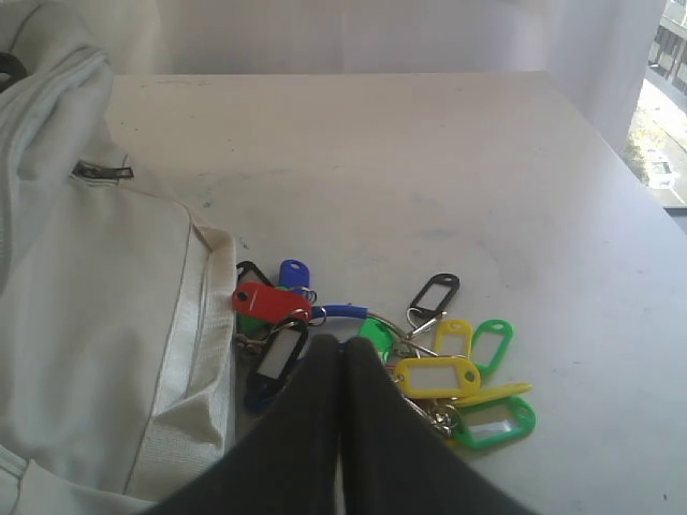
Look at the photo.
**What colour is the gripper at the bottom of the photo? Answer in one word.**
Black

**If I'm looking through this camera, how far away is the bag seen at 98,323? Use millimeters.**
264

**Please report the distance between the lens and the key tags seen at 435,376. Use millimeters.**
292

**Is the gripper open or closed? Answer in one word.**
Closed

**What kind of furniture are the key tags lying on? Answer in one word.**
Table

